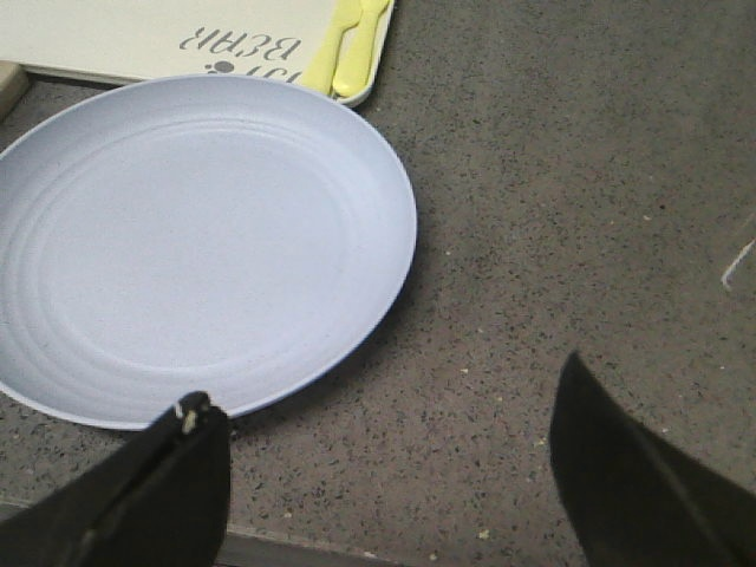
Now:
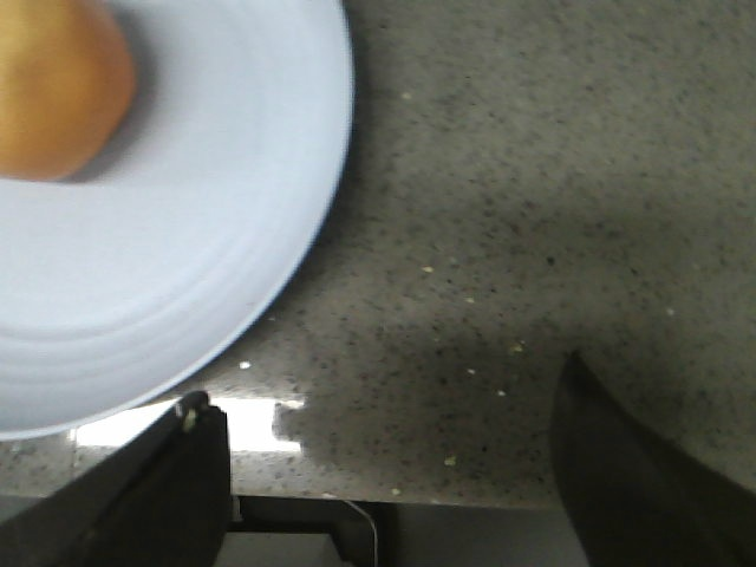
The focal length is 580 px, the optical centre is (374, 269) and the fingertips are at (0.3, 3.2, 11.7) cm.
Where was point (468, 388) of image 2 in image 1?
[499, 471]
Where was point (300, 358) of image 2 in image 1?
[355, 428]
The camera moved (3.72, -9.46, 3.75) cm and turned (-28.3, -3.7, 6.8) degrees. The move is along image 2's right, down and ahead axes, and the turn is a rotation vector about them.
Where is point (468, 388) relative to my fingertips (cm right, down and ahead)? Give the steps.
In image 1: (499, 471)
Lens distortion: small
Corrected for the turn = (499, 471) rotated by (28.3, 3.7, -6.8) degrees = (539, 159)
Parallax in y = 159 - 388 = -229 px
Pixels from centre = 159 - 269 = -110 px
Depth = (focal length * move down - pixels from centre * move ahead) / parallax = (580 * (-9.46) - (-110) * 3.75) / (-229) = (-5486.8 - (-412.5)) / (-229) = -5074.3 / (-229) = 22.2 cm
Right of the camera = (x - centre x) * depth / focal length = (468 - 374) * 22.2 / 580 = 3.6 cm
Down from the camera = (y - centre y) * depth / focal length = (388 - 269) * 22.2 / 580 = 4.6 cm
Offset = (right, down, depth) - fingertips = (3.6, 4.6, 22.2) - (0.3, 3.2, 11.7) = (3.3, 1.4, 10.5) cm
Between the fingers? no
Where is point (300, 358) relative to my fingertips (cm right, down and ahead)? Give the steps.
In image 1: (355, 428)
Lens distortion: small
Corrected for the turn = (355, 428) rotated by (28.3, 3.7, -6.8) degrees = (395, 135)
Parallax in y = 135 - 358 = -223 px
Pixels from centre = 135 - 269 = -134 px
Depth = (focal length * move down - pixels from centre * move ahead) / parallax = (580 * (-9.46) - (-134) * 3.75) / (-223) = (-5486.8 - (-502.5)) / (-223) = -4984.3 / (-223) = 22.4 cm
Right of the camera = (x - centre x) * depth / focal length = (300 - 374) * 22.4 / 580 = -2.9 cm
Down from the camera = (y - centre y) * depth / focal length = (358 - 269) * 22.4 / 580 = 3.4 cm
Offset = (right, down, depth) - fingertips = (-2.9, 3.4, 22.4) - (0.3, 3.2, 11.7) = (-3.2, 0.2, 10.7) cm
Between the fingers? no
